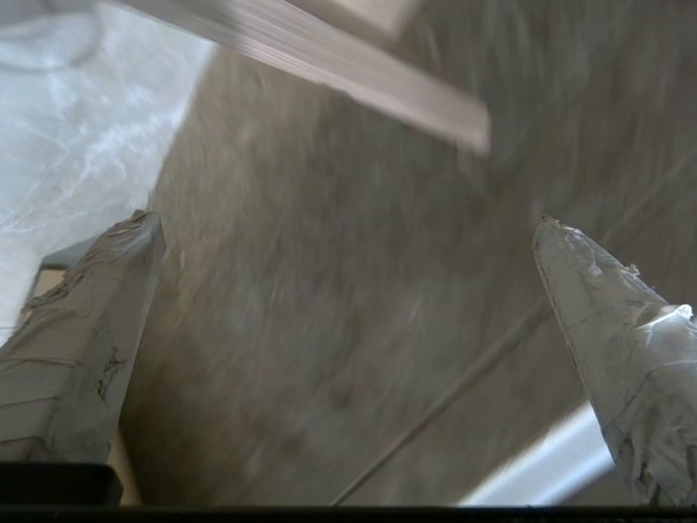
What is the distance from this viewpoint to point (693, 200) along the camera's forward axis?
27.6 cm

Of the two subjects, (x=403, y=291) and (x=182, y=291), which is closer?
(x=403, y=291)

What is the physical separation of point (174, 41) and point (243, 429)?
48.6cm

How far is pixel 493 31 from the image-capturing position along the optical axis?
35.9 centimetres

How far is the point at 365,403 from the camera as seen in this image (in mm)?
427

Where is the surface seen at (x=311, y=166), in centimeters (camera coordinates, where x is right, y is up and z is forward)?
(-3.8, 9.6, 48.6)

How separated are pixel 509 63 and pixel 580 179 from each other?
0.100 metres

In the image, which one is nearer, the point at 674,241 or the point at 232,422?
the point at 674,241

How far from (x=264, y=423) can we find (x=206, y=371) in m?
0.128

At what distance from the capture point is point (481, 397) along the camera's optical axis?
354 millimetres

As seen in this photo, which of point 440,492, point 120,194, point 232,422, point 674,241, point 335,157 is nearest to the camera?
point 674,241

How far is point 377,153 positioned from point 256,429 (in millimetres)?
328

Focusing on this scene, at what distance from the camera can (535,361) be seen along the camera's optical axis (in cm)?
32.9

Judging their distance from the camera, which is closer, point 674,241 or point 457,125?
point 674,241

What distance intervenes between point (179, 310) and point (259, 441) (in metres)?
0.227

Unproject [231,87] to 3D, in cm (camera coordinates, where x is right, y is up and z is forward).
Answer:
(-14.5, 21.5, 58.5)

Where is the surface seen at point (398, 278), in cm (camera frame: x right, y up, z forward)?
(4.1, -1.4, 40.8)

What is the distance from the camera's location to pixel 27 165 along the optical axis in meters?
0.602

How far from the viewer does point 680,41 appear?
283 millimetres

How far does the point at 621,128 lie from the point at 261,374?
402 millimetres

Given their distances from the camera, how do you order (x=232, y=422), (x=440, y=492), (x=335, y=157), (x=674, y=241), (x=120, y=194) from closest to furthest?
(x=674, y=241) → (x=440, y=492) → (x=335, y=157) → (x=232, y=422) → (x=120, y=194)

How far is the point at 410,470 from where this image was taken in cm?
39.2

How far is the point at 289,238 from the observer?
505mm
